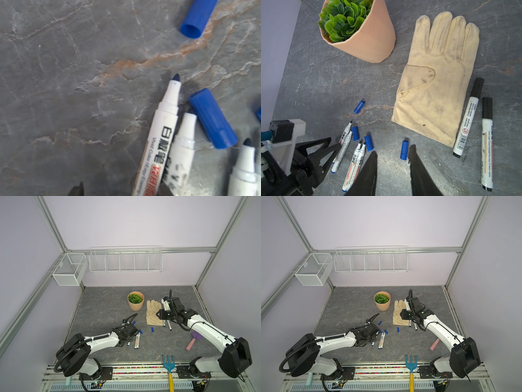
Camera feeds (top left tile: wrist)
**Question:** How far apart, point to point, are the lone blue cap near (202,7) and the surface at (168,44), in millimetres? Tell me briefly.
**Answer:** Roughly 27mm.

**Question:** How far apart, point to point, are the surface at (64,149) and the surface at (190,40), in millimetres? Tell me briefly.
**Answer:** Roughly 107mm.

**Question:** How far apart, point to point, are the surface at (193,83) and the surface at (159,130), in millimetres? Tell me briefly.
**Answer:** Roughly 40mm.

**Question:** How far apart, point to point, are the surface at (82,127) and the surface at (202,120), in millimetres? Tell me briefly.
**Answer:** Roughly 76mm.

